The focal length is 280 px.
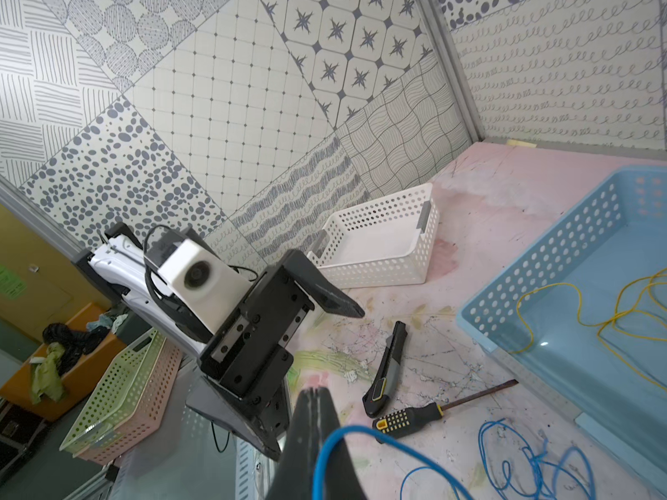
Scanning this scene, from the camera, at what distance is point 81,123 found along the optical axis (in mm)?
559

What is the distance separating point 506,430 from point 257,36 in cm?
77.3

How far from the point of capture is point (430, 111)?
78.0 centimetres

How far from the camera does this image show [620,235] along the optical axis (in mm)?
416

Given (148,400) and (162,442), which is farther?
(148,400)

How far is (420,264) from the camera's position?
536 millimetres

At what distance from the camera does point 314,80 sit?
0.665 metres

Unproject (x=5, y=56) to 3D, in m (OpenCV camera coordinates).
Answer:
(-0.642, -0.353, 0.484)

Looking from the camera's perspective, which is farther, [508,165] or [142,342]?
[142,342]

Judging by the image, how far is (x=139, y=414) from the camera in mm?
642

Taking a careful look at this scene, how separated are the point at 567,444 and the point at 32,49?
100.8 cm

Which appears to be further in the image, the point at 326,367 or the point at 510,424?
the point at 326,367

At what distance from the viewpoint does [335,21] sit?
63.6cm

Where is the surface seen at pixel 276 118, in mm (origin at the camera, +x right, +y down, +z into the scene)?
(-143, -300, 669)

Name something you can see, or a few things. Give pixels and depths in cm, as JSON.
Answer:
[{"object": "screwdriver", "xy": [411, 418], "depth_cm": 37.3}]

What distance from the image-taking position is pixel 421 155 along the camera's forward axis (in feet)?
2.687

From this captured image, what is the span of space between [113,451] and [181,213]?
57.9 centimetres

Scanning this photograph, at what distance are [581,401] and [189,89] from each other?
31.66 inches
